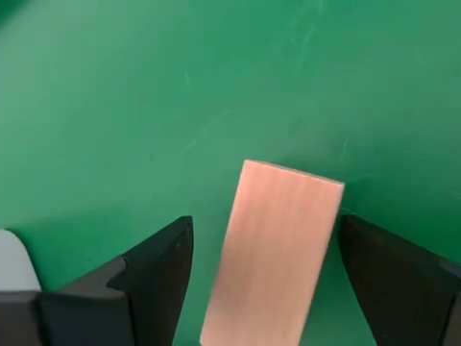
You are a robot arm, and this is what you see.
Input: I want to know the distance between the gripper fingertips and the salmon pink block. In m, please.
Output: 0.022
